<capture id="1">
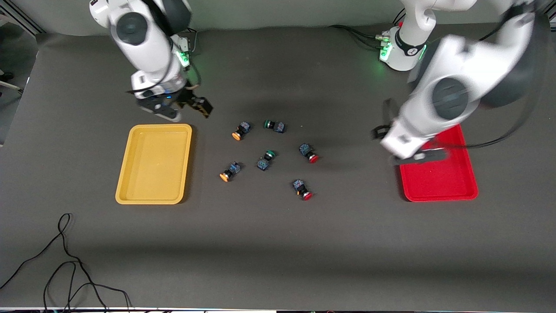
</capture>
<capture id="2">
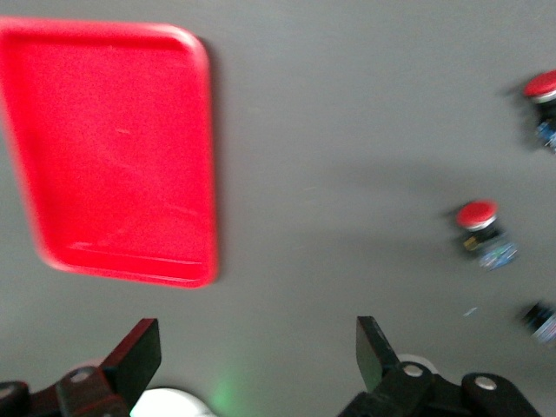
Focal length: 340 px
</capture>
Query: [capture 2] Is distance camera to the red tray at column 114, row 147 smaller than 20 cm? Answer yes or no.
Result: No
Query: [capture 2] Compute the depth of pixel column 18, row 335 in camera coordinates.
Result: 61.9 cm
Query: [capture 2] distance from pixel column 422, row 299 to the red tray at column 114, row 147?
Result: 46.6 cm
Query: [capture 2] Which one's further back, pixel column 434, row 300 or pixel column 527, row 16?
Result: Pixel column 434, row 300
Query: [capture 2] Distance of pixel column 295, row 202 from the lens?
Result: 43.6 cm
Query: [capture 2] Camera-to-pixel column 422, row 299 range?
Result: 46.3 cm
